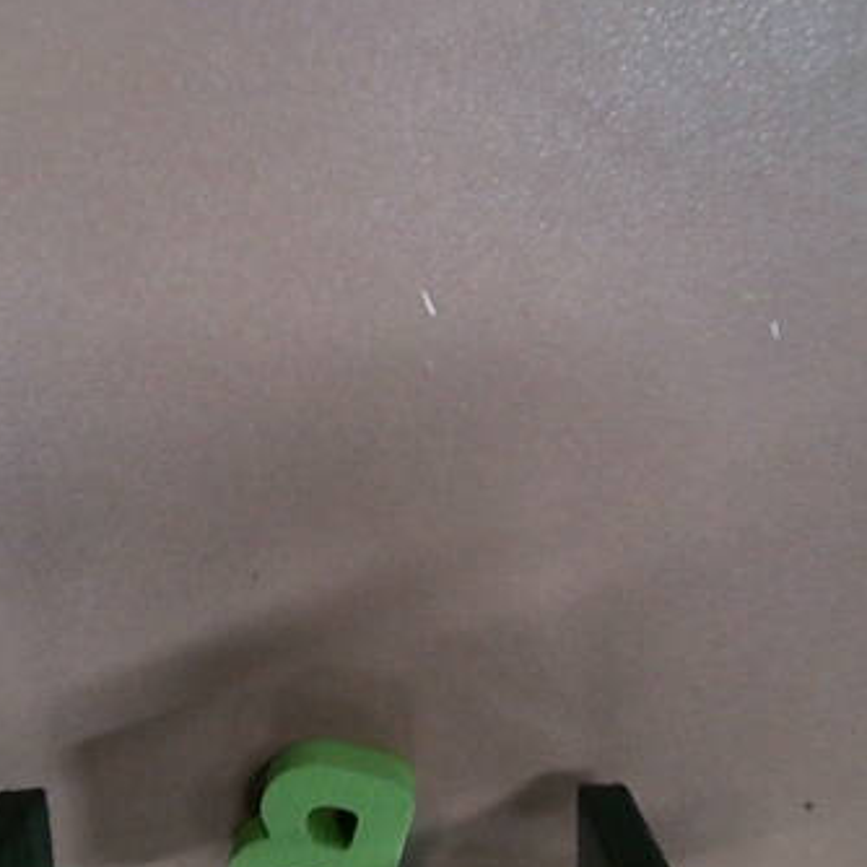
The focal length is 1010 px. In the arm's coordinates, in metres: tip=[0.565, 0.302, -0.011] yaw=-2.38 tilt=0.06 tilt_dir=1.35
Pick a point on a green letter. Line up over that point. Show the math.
Green letter: at (312, 865)
Where the gripper would land: (313, 813)
Gap right in the picture: about 0.001 m
Gap up in the picture: about -0.002 m
Picture right, in the arm's axes = (cos(yaw), sin(yaw)) = (cos(-2.38), sin(-2.38)) = (-0.724, -0.690)
Picture up, in the arm's axes = (-sin(yaw), cos(yaw)) = (0.690, -0.724)
Move = gap right * picture right + gap up * picture up = 0.001 * (-0.724, -0.690) + (-0.002) * (0.690, -0.724) = (-0.002, 0.001) m
Goal = tip + move = (0.565, 0.302) + (-0.002, 0.001) = (0.563, 0.303) m
Length of the move = sqrt((-0.002)^2 + 0.001^2) = 0.002 m
Lined up before the move (within 0.02 m)? 0.002 < 0.02, so yes
